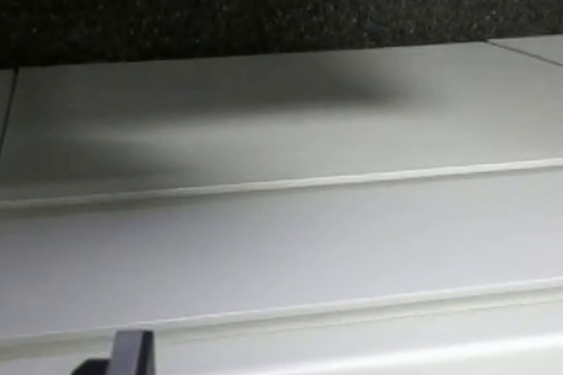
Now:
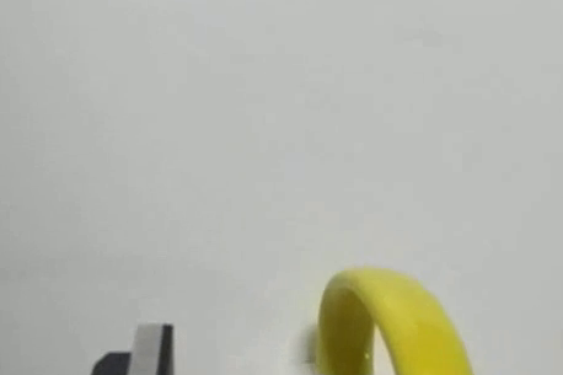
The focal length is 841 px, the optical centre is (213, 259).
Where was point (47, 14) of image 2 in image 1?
out of view
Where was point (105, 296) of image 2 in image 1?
out of view
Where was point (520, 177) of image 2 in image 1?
out of view
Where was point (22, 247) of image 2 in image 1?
out of view
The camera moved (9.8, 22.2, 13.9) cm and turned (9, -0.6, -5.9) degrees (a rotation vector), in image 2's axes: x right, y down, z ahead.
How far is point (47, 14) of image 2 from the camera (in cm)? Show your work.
Same point in image 1: out of view, so can't triangulate
Estimated depth: about 21.0 cm
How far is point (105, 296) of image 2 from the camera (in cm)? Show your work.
Same point in image 1: out of view, so can't triangulate
Estimated depth: about 23.1 cm
